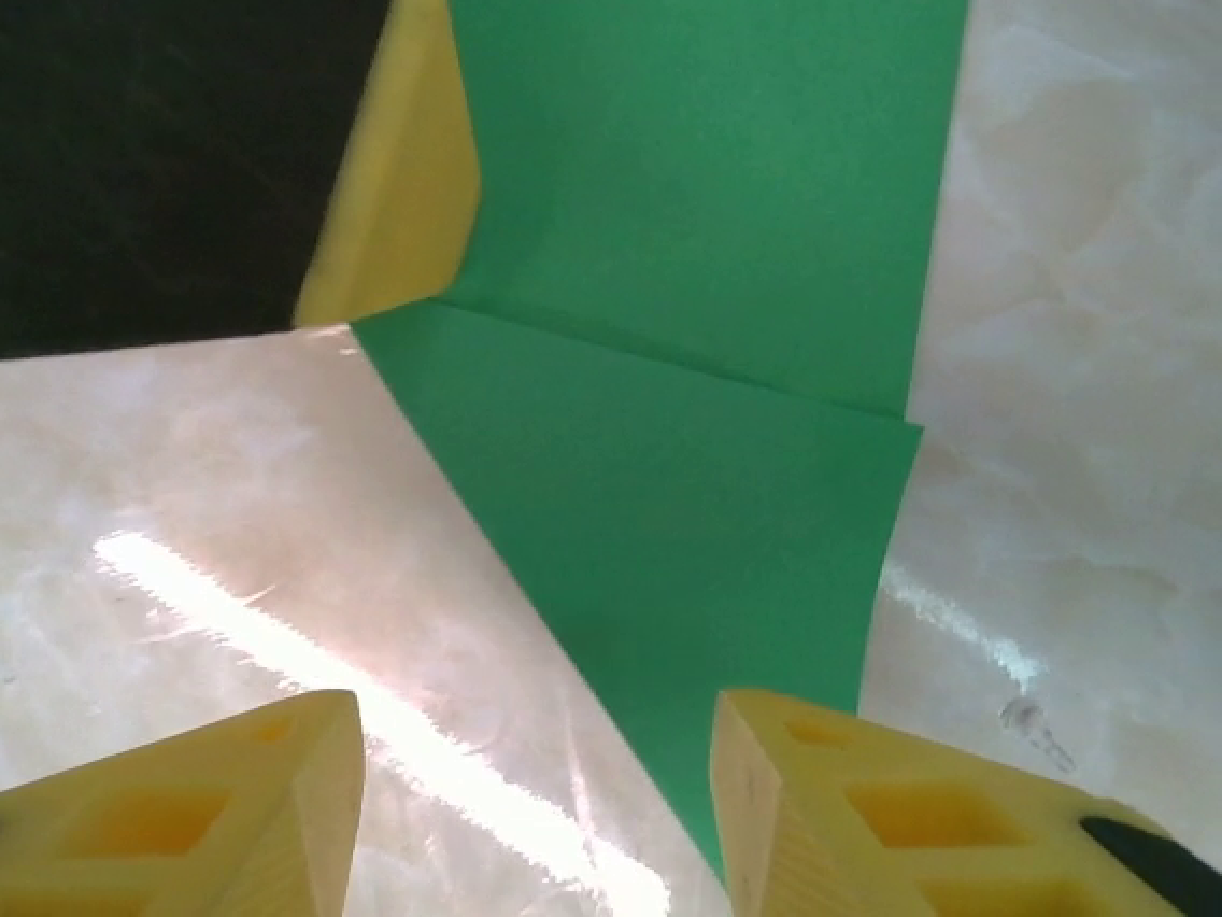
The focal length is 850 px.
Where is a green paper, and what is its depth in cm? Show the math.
Location: (689, 519)
Edge pixels: (532, 600), (820, 403)
Apparent size = sqrt((820 - 532)^2 + (600 - 403)^2) = 349 px
Actual size ≈ 5.7 cm
Distance = focal length * actual size / apparent size = 850 * 5.7 / 349 = 13.9 cm
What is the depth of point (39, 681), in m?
0.151
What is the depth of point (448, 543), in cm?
14.2
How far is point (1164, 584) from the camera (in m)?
0.131
